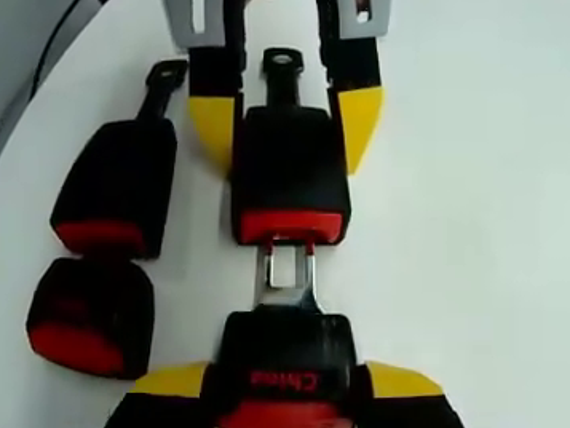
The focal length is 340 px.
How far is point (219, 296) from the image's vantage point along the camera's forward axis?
14.8cm

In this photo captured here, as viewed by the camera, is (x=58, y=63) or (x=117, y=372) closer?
(x=117, y=372)

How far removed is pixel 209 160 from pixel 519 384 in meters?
0.21

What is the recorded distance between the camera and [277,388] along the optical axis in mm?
102

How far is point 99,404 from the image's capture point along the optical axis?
117 millimetres

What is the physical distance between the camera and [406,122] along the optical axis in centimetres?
21.0

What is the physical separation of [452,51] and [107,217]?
0.31 m

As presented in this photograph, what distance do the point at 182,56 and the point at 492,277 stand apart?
26.2 cm

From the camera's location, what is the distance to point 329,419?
101 millimetres

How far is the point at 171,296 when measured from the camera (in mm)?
146

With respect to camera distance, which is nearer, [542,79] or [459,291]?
[459,291]

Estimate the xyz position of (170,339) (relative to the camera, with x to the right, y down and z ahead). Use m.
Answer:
(-0.050, 0.056, 0.136)

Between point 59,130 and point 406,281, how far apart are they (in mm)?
240

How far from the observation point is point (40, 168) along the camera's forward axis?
0.18 meters

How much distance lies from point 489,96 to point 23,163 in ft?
1.19

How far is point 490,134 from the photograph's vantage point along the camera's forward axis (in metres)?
0.21

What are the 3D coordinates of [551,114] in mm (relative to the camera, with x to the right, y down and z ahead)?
(253, -90, 236)

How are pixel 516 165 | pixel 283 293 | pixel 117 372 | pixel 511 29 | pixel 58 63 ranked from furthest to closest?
pixel 511 29 > pixel 58 63 > pixel 516 165 > pixel 283 293 > pixel 117 372

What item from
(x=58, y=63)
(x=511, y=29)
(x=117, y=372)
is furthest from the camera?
(x=511, y=29)

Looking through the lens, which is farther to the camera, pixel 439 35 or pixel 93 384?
pixel 439 35

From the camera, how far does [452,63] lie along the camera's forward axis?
0.840 ft

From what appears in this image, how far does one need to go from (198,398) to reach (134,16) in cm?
34.7

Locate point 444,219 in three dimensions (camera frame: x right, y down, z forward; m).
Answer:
(0.088, 0.004, 0.173)
